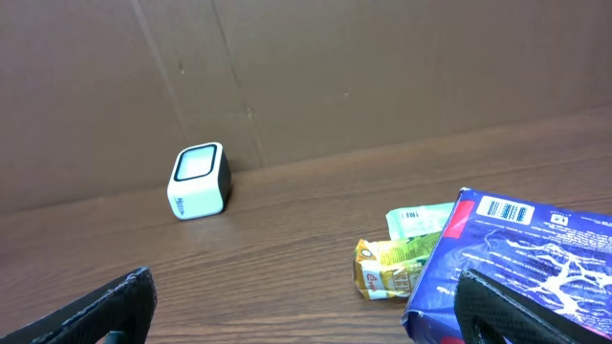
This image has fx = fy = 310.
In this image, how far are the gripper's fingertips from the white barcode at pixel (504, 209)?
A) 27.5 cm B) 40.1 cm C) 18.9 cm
C)
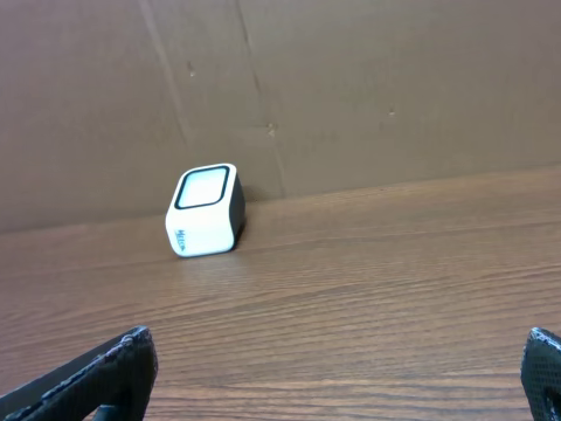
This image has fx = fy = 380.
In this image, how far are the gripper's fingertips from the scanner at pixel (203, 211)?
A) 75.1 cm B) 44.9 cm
B)
